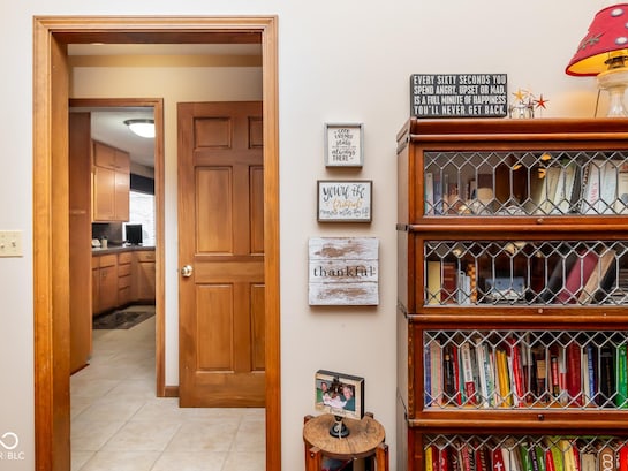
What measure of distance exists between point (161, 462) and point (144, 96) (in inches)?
93.4

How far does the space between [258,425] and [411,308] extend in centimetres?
160

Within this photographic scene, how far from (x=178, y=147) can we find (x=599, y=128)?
242 centimetres

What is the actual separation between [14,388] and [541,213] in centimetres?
235

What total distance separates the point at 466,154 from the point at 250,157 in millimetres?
1659

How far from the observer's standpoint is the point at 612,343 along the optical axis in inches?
56.3

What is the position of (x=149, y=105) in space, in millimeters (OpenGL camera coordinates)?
(-1187, 941, -2889)

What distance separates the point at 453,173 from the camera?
1480mm

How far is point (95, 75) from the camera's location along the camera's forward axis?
9.53ft

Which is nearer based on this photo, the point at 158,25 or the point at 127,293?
the point at 158,25

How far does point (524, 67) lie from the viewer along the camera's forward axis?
5.51 feet

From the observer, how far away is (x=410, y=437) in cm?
145

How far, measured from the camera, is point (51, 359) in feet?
5.96

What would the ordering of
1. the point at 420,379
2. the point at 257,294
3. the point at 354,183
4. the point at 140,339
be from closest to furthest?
1. the point at 420,379
2. the point at 354,183
3. the point at 257,294
4. the point at 140,339

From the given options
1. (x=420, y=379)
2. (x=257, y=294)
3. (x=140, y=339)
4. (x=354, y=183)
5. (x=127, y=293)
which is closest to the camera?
(x=420, y=379)

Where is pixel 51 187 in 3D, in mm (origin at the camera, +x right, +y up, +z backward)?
(-1180, 218, -1818)

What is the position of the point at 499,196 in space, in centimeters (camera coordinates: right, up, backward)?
(71, 15, -147)

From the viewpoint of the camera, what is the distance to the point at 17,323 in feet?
5.96

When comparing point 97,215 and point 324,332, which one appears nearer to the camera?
point 324,332

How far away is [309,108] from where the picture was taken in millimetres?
1741

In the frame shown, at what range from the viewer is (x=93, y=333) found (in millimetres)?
4759

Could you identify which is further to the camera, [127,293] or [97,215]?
[127,293]

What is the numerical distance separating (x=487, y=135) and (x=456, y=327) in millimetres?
715
